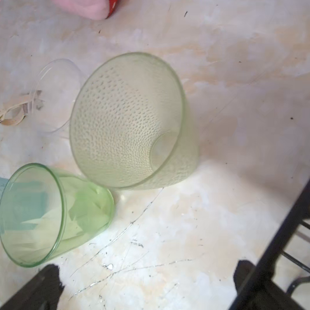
### Do I correct left or right to get aligned with the tan strap at <11, 112>?
left

### How far forward must the end effector still travel before its fingertips draw level with the tan strap at <11, 112>?
approx. 267 mm

